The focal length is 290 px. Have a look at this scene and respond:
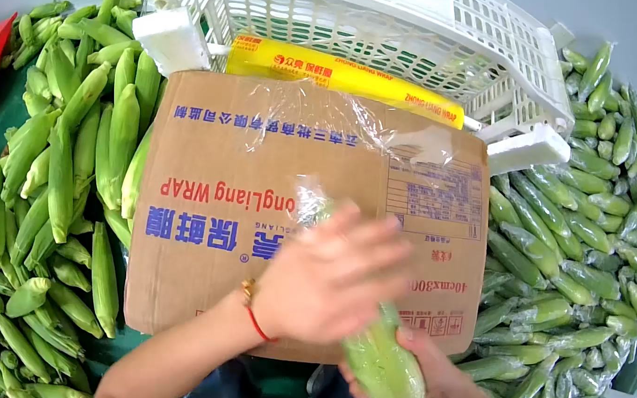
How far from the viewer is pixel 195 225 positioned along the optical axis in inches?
11.97

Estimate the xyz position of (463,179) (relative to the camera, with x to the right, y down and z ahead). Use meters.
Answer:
(0.216, -0.029, 0.390)

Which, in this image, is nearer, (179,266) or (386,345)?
(386,345)

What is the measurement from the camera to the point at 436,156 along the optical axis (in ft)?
1.238

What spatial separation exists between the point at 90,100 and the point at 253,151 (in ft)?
1.527

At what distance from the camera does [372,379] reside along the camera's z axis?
205 millimetres

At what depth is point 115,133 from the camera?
1.458ft

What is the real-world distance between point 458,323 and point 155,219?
424 mm

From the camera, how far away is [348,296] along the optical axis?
20.1 cm

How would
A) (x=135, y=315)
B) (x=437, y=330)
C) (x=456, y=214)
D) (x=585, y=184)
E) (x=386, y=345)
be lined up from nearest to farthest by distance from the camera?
(x=386, y=345) → (x=135, y=315) → (x=437, y=330) → (x=456, y=214) → (x=585, y=184)

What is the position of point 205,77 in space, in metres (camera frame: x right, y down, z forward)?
(-0.148, -0.160, 0.335)

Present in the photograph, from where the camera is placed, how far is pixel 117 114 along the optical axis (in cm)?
44.6

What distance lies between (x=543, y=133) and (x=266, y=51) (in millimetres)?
425

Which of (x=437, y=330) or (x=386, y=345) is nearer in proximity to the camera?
(x=386, y=345)

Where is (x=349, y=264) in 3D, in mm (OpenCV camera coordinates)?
(23, 48, 208)

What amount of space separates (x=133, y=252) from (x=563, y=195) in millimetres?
917

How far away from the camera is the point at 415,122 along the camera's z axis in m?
0.386

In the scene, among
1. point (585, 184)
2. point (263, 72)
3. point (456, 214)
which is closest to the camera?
point (456, 214)

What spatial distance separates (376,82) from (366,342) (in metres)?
0.385

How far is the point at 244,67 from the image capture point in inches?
16.39

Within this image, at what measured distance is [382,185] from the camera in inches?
14.00

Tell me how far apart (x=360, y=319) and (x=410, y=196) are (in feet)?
0.686

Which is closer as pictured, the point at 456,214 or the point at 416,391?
the point at 416,391
